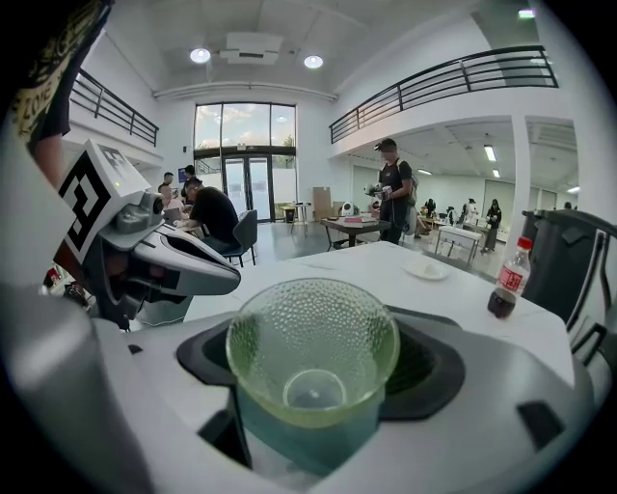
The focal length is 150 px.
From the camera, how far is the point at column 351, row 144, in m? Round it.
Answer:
About 3.82 metres.
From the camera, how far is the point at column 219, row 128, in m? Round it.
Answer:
About 3.66 metres.
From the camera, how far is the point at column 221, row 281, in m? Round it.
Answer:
About 0.12 metres.
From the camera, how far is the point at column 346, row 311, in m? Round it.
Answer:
About 0.10 metres.
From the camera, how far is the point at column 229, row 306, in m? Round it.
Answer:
About 0.26 metres.
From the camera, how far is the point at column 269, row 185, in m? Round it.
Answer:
About 4.94 metres.
